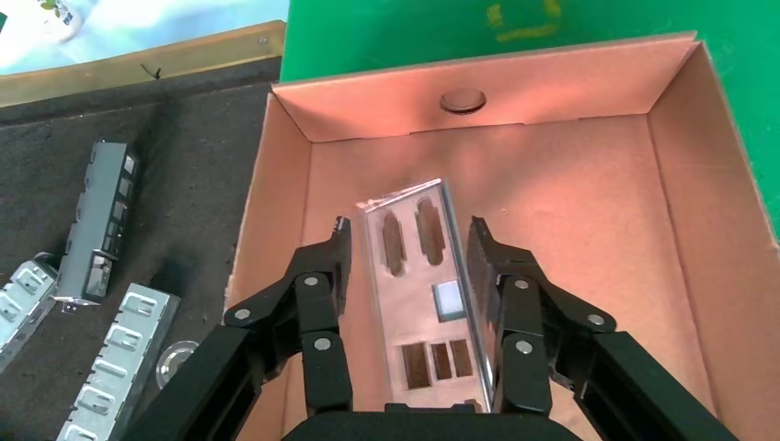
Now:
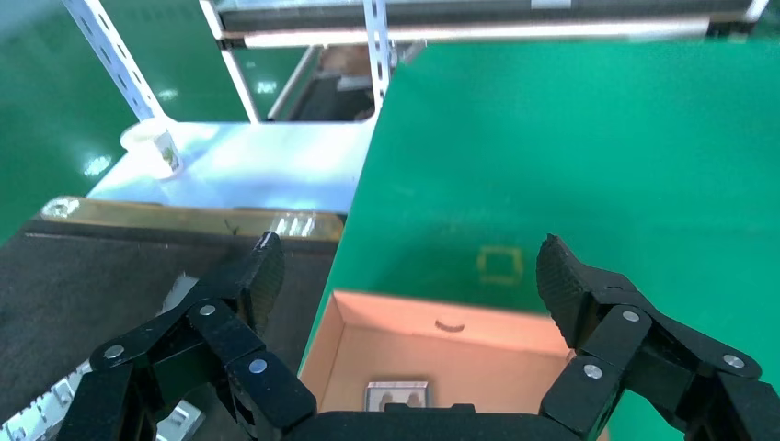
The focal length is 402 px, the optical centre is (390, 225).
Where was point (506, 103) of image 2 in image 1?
out of view
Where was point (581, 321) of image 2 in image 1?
on the gripper
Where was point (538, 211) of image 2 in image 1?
out of view
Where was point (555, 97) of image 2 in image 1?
out of view
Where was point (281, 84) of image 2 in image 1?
out of view
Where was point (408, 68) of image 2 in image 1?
out of view
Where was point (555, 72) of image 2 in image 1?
out of view
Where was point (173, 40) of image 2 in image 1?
out of view
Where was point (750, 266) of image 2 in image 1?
out of view
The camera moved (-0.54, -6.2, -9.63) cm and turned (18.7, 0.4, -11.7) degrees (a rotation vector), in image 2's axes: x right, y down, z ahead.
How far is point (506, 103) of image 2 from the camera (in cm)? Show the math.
In image 1: out of view, so can't triangulate
Estimated depth ≈ 50.3 cm
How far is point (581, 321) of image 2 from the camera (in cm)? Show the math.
In image 1: it moves with the camera, so can't triangulate
Estimated depth ≈ 12.6 cm
